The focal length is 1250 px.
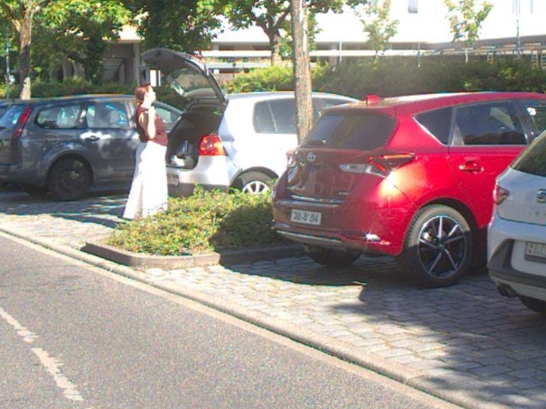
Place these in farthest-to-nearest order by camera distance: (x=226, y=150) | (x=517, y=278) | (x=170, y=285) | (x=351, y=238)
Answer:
1. (x=226, y=150)
2. (x=170, y=285)
3. (x=351, y=238)
4. (x=517, y=278)

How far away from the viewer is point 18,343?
26.8ft

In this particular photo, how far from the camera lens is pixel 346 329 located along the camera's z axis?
8.62 metres

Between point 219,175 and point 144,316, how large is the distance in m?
5.36

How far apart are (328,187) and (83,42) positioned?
35597 millimetres

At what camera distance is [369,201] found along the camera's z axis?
384 inches

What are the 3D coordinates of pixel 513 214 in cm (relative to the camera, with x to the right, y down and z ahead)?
(154, 6, 814)

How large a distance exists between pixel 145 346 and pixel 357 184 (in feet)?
8.26

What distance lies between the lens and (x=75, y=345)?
8141mm

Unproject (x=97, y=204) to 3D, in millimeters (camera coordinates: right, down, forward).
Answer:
(-2588, 9, 18371)

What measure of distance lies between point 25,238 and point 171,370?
7.51 meters

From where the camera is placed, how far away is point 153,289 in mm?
10753

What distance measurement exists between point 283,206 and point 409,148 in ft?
4.27

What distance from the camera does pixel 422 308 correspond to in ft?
30.5

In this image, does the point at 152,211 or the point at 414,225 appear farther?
the point at 152,211

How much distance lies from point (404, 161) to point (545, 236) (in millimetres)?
2219

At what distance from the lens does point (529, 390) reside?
22.9ft

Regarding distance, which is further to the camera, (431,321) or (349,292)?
(349,292)

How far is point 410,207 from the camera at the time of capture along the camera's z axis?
979 centimetres

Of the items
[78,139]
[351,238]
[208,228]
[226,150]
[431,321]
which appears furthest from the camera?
[78,139]

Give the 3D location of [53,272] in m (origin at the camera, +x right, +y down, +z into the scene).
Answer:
(-2.07, 0.61, 11.73)

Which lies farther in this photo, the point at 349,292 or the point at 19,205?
the point at 19,205

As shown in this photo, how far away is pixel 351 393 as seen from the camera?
7020 mm
